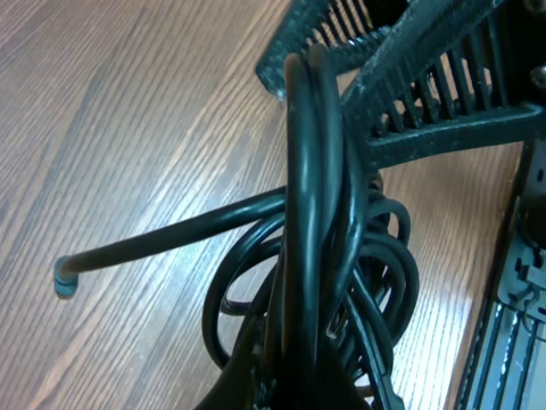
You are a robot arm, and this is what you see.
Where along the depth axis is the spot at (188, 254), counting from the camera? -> about 37.2 cm
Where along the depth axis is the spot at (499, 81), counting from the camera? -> about 9.4 cm
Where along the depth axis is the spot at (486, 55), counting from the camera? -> about 9.2 cm
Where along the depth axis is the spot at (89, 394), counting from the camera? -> about 33.6 cm
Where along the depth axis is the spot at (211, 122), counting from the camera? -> about 40.8 cm
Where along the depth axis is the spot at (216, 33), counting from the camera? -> about 43.6 cm
